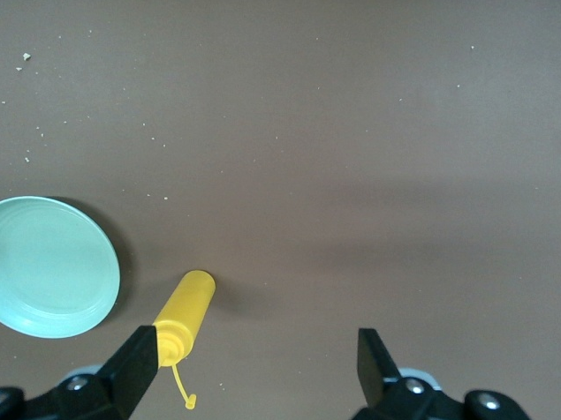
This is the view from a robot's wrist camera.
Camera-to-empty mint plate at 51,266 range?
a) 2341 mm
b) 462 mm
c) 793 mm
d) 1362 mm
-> b)
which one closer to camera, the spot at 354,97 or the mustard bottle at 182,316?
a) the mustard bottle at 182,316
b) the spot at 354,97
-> a)
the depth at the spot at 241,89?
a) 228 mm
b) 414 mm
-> b)
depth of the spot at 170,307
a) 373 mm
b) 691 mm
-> a)
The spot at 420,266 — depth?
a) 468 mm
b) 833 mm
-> a)
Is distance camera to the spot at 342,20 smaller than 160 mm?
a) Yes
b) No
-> b)
